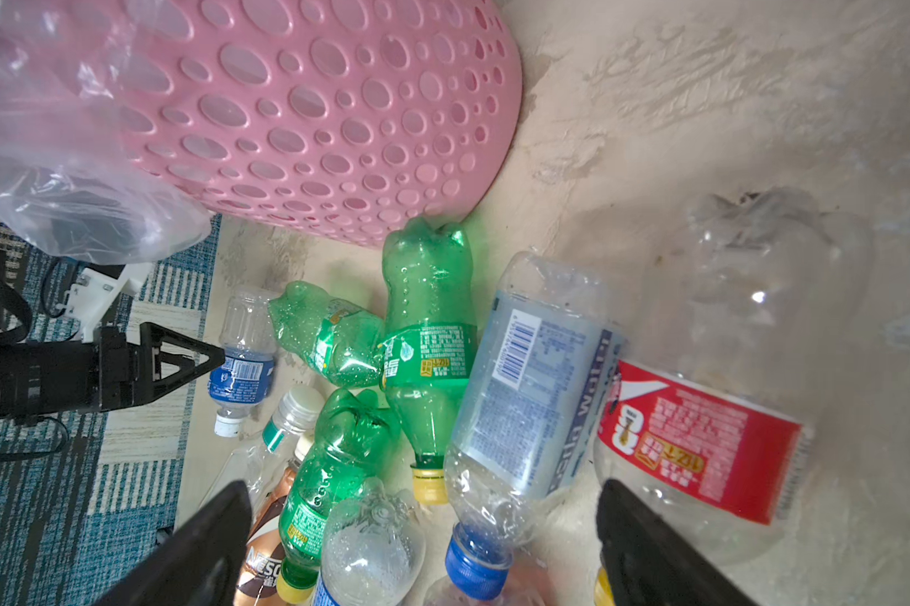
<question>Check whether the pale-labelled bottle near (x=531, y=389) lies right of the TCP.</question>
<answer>yes</answer>
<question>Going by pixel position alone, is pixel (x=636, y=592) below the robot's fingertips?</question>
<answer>yes</answer>
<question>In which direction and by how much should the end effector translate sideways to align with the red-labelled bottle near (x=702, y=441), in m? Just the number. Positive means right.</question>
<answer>+0.091</answer>
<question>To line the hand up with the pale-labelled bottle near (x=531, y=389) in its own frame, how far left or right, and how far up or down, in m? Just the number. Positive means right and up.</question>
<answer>[+0.051, -0.025]</answer>
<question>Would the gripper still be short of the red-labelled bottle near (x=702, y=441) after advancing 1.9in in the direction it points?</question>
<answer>no</answer>
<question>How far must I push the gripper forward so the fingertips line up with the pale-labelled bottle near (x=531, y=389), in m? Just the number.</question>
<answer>0.070</answer>
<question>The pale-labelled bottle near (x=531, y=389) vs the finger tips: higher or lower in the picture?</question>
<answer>higher</answer>
